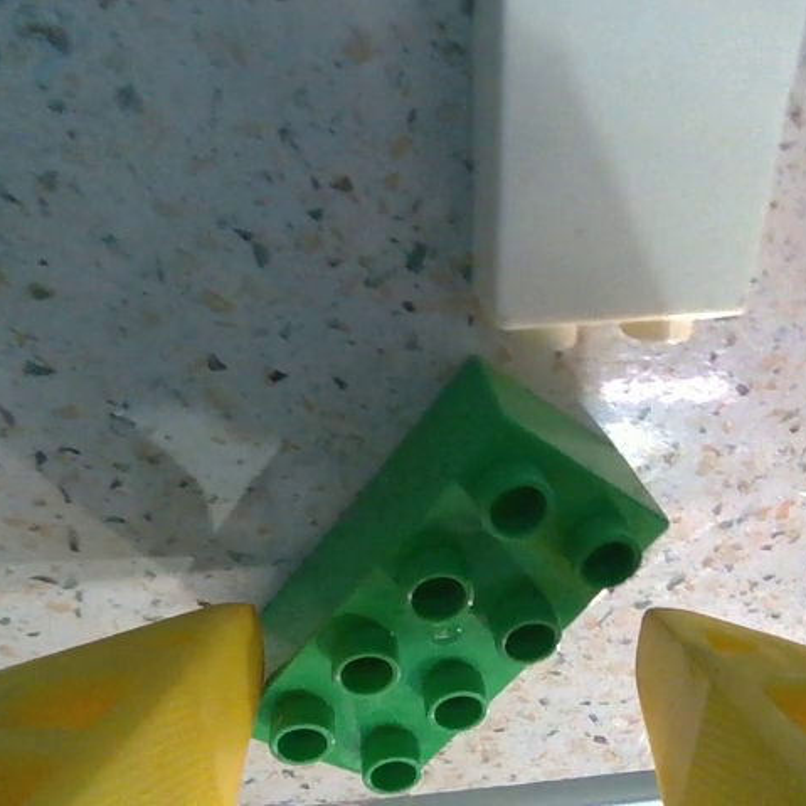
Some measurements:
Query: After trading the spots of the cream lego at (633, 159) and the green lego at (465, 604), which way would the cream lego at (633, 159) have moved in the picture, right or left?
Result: left
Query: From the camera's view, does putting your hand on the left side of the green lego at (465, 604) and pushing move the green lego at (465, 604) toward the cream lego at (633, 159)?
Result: yes
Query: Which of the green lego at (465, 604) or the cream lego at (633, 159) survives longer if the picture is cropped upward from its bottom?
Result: the cream lego
